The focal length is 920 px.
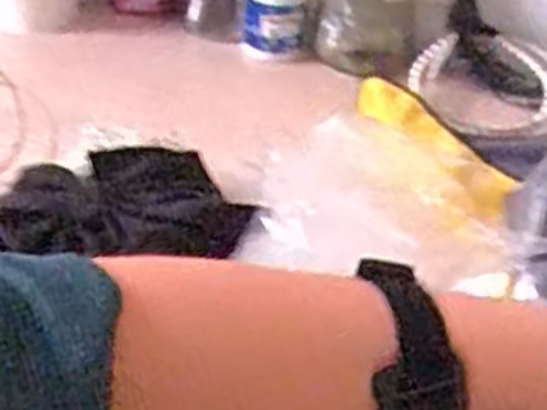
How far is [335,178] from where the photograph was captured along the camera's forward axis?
574 mm

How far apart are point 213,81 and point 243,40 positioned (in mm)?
45

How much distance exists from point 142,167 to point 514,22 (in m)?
0.380

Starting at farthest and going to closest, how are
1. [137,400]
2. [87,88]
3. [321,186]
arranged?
[87,88] > [321,186] > [137,400]

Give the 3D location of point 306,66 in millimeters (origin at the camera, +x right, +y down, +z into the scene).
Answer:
(29, -123, 823)

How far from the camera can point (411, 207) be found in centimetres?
57.0

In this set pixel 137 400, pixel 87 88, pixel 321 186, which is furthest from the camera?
pixel 87 88

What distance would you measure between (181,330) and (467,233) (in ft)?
0.968

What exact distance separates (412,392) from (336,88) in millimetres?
517

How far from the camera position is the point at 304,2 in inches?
31.96

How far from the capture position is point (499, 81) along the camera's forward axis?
83.6cm

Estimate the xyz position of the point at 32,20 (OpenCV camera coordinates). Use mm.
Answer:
(-245, -187, 960)

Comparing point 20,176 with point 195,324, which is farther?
point 20,176

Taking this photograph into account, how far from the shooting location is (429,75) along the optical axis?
77.2 cm

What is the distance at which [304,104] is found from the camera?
32.23 inches

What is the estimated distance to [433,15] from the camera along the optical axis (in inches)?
31.33

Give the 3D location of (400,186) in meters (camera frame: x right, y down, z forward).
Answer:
(0.080, -0.012, 0.580)

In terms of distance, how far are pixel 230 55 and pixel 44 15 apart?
241mm

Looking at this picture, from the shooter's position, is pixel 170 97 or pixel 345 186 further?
pixel 170 97

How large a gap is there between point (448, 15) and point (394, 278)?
50.5 cm

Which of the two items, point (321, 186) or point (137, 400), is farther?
point (321, 186)

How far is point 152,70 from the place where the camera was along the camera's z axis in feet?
2.712

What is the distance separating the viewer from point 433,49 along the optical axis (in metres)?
0.788
